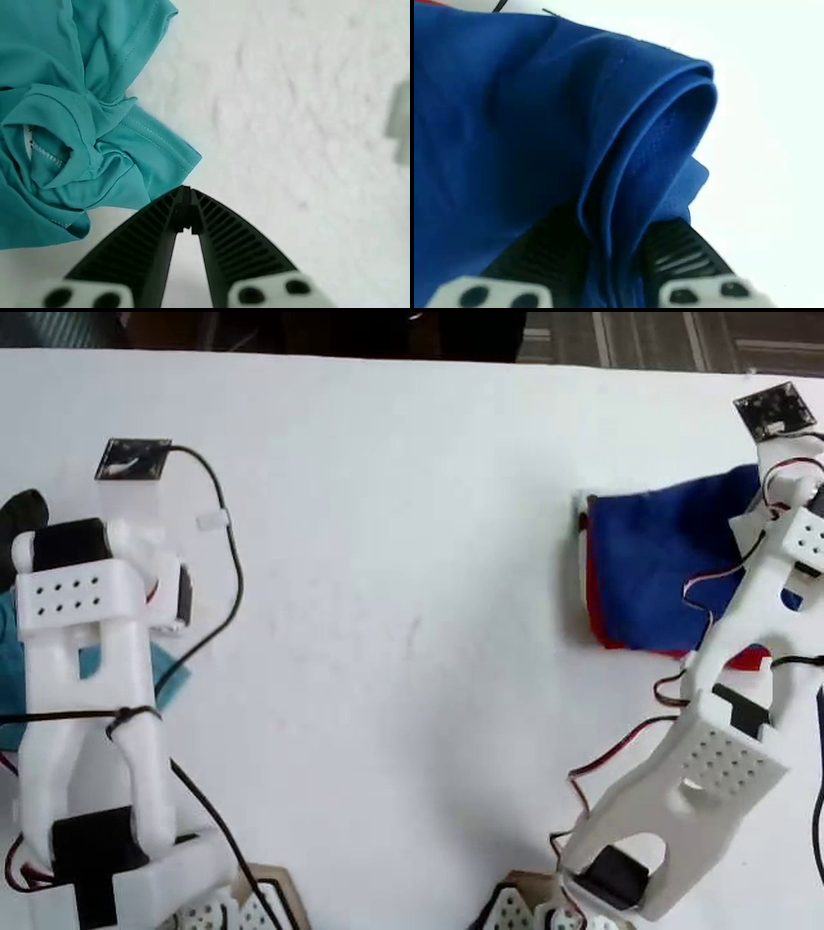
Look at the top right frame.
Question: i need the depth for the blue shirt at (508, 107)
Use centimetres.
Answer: 14

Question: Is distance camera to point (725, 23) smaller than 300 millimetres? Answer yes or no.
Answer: Yes.

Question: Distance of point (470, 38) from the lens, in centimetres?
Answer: 14

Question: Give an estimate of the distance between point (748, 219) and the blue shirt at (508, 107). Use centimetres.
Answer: 19

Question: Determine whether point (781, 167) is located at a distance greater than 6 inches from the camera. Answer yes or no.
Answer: Yes.

